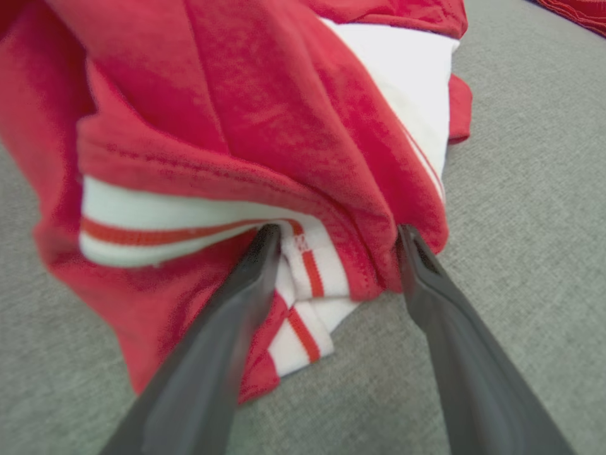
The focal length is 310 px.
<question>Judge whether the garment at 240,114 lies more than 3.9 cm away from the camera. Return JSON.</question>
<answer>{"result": true}</answer>
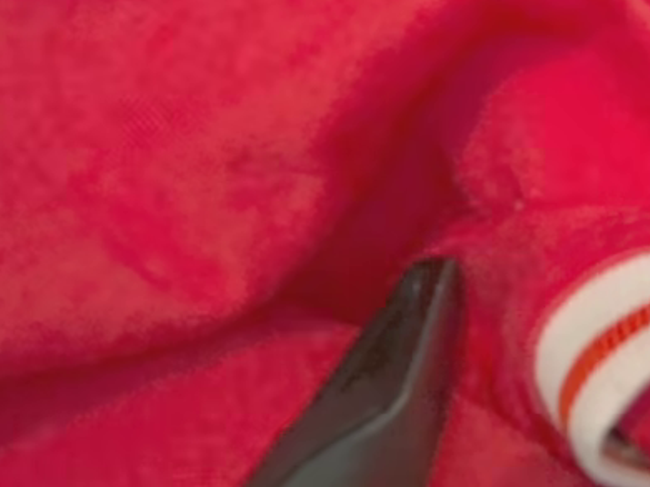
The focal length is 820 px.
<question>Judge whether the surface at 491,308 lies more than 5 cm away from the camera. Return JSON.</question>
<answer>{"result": true}</answer>
